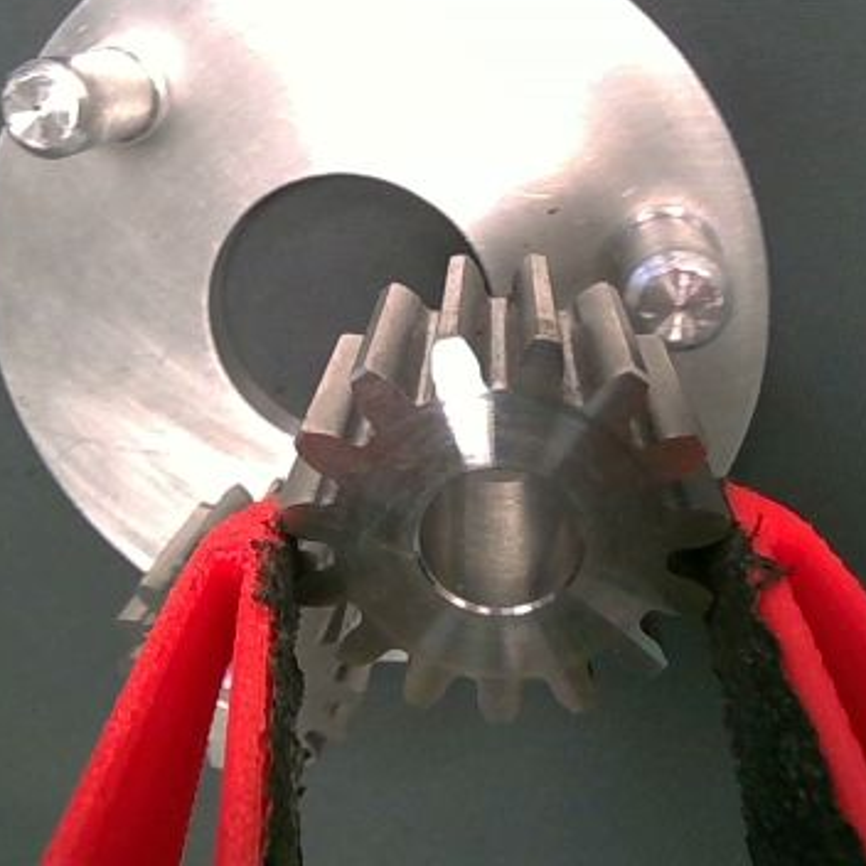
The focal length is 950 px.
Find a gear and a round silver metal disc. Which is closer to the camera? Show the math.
Gear: pixel (508, 453), depth ≈ 8.3 cm
Round silver metal disc: pixel (414, 43), depth ≈ 14.7 cm
Depths: 8.3 < 14.7
Closer to the camera: gear
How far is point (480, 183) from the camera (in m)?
0.152
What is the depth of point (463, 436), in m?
0.084
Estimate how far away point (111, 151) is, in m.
0.162
